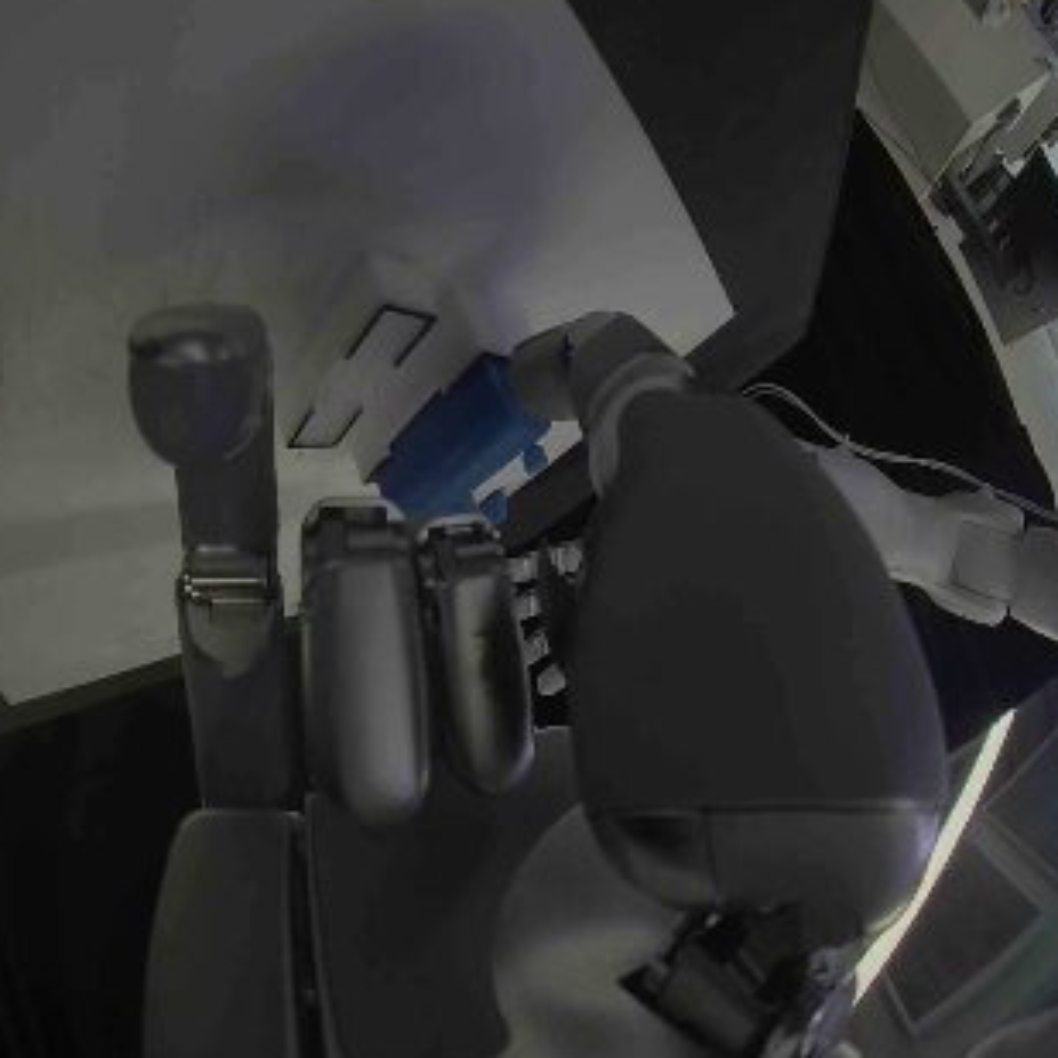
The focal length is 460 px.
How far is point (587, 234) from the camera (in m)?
0.144
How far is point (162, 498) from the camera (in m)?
0.126
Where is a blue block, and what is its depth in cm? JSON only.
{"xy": [467, 433], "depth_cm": 14.1}
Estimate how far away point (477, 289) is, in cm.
13.9
